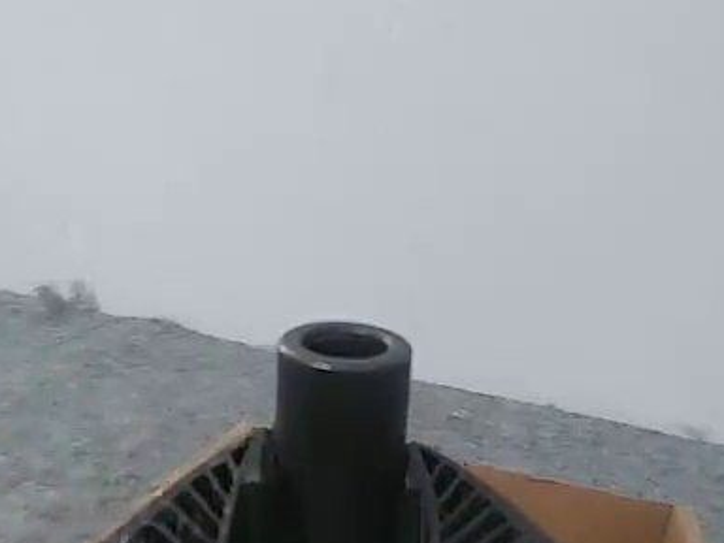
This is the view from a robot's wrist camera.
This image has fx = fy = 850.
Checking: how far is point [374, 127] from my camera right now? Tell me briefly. Measured from the camera, point [374, 127] is 40.7 cm away.
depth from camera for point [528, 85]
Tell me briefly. The camera is separated from point [528, 85] by 37.7 cm.
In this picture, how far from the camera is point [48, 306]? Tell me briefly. The z-distance from the camera to point [48, 306] is 50.2 cm.
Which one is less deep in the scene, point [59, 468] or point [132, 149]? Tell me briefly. Of point [59, 468] and point [132, 149], the camera is closer to point [59, 468].
